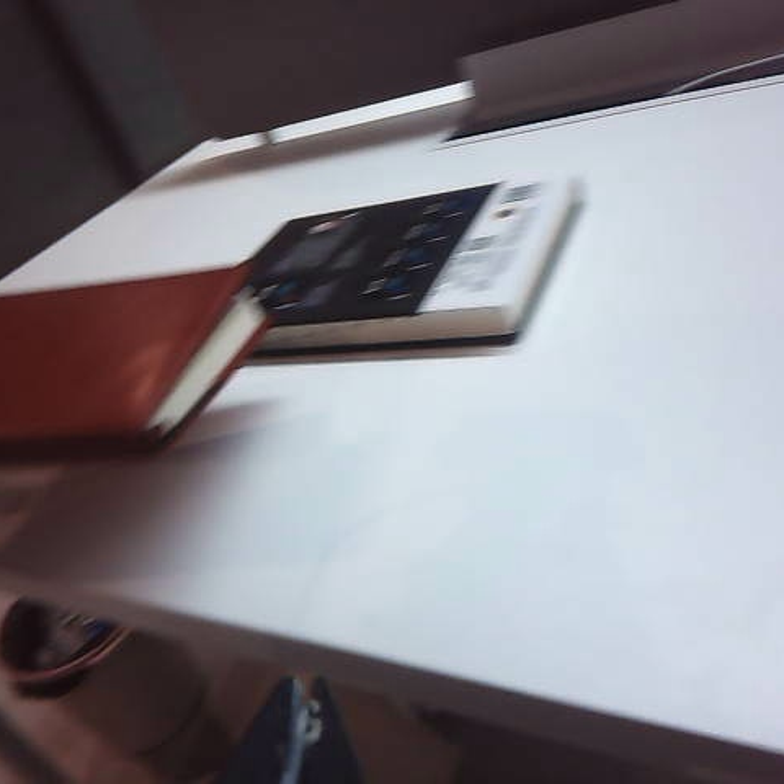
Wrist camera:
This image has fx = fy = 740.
Input: From the jaws, how far left or right is the red book, in mm? Answer in a sentence.
Output: The TCP must translate sideways to align with the red book, by 125 mm to the left.
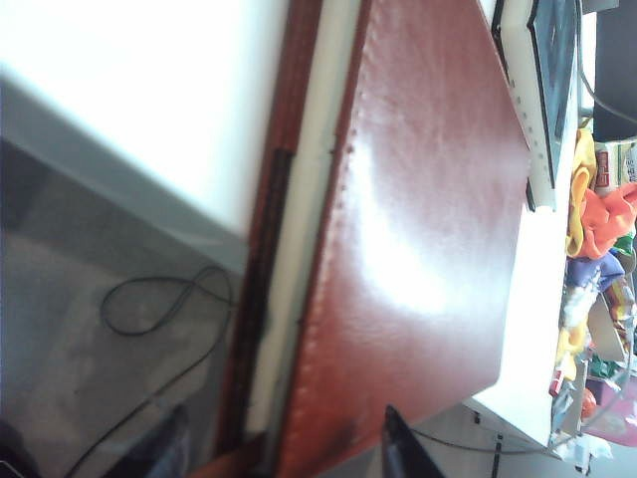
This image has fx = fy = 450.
Input: From the jaws, how far left or right is the glossy red cover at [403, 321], in mm? Answer in a sentence.
Output: The TCP must translate sideways to align with the glossy red cover, by 30 mm to the right.
